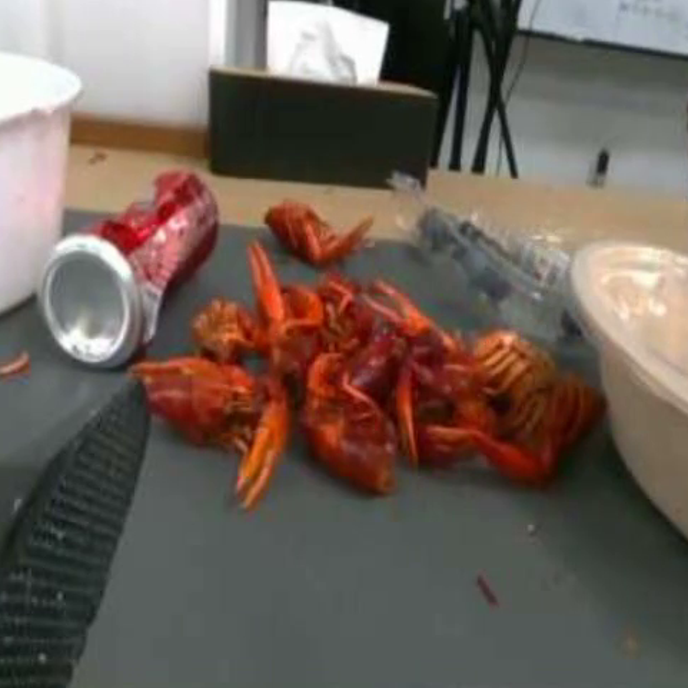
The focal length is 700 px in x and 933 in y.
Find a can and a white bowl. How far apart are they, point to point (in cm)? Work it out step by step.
Can: pixel (110, 273), depth ~ 35.2 cm
White bowl: pixel (658, 309), depth ~ 38.6 cm
Difference across the image ~ 29.1 cm
Depth difference = 38.6 - 35.2 = 3.4 cm
Distance = sqrt(difference across the image**2 + depth difference**2) = sqrt(29.1**2 + 3.4**2) = 29.3 cm
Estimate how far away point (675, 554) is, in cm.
30.6
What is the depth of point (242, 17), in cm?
82.3
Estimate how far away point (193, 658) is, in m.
0.23
